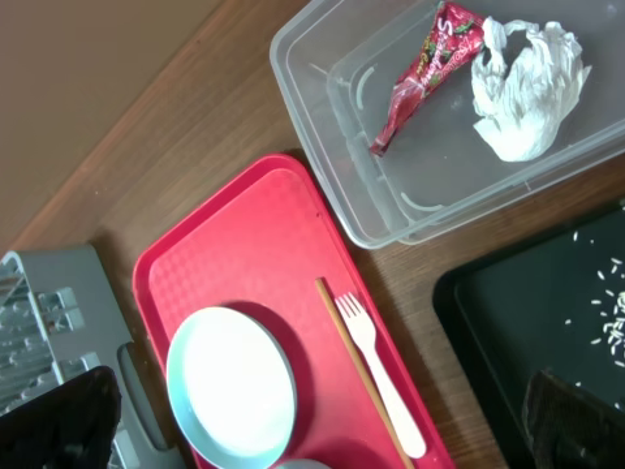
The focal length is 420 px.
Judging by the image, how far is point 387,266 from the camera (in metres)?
0.394

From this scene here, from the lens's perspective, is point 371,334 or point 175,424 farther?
point 175,424

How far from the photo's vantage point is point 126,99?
56.4 cm

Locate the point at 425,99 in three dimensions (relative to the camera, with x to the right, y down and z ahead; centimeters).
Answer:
(9.9, -11.8, 36.7)

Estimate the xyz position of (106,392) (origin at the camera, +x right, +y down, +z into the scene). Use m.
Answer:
(-0.044, 0.034, 0.090)

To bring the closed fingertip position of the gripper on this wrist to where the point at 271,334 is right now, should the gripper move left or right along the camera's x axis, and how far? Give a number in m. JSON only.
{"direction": "left", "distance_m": 0.046}

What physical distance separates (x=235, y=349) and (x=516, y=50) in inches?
16.00

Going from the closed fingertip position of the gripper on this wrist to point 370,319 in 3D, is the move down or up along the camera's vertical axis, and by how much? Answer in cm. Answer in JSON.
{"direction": "down", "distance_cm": 4.5}

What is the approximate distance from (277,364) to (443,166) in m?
0.266

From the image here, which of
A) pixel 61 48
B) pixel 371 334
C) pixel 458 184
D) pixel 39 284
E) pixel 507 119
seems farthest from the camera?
pixel 39 284

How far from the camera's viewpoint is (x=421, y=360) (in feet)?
1.244

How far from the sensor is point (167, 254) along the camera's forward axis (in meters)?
0.543

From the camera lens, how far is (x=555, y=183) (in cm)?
32.0

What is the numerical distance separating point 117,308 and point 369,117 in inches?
17.29

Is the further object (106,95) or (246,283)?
(106,95)

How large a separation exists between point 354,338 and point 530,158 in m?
0.219

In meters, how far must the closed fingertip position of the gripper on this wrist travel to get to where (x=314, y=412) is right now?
0.372

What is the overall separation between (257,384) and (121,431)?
0.607ft

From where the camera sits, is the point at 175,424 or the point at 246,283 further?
the point at 175,424

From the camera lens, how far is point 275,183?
1.490 feet

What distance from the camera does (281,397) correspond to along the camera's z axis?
45.6 cm

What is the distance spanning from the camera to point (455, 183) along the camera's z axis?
35.8cm

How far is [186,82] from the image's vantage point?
1.714 ft

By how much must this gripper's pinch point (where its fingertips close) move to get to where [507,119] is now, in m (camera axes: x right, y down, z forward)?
(0.139, -0.118, 0.207)

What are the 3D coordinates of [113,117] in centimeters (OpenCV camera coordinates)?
(-27.3, -16.1, 58.4)

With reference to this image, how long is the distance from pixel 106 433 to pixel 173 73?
52.3 cm

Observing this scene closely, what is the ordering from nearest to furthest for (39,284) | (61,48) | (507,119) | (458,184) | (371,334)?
(507,119) → (458,184) → (371,334) → (61,48) → (39,284)
